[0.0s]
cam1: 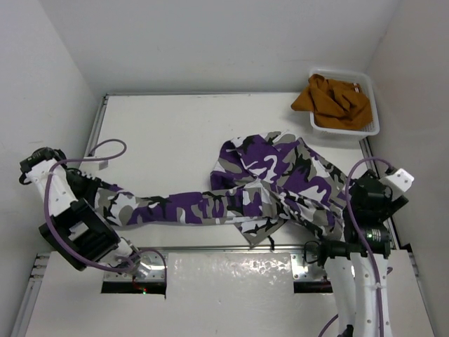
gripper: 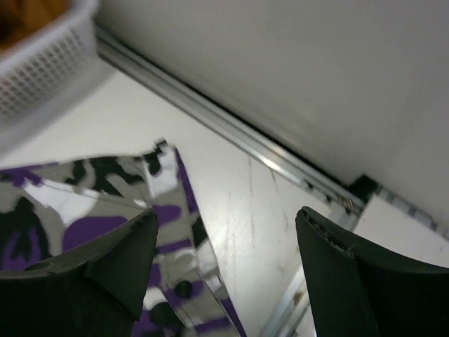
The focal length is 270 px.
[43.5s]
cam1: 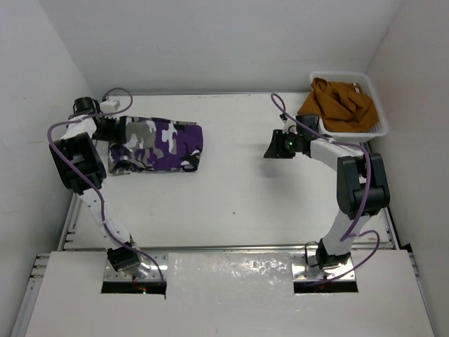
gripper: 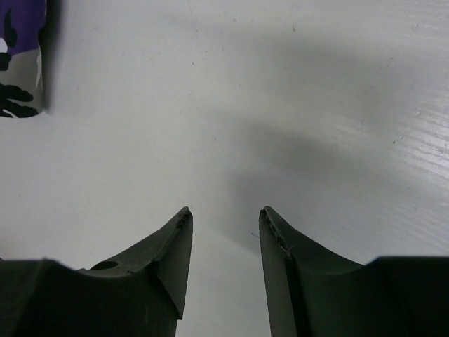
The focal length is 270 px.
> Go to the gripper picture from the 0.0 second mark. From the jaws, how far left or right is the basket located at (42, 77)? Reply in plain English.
Approximately 9.8 inches left.
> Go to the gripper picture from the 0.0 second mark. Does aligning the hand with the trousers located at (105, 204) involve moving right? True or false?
False.
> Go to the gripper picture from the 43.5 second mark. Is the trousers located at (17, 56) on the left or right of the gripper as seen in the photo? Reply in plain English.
From what I can see, left.
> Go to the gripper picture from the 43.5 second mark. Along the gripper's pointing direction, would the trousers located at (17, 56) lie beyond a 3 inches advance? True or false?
True.
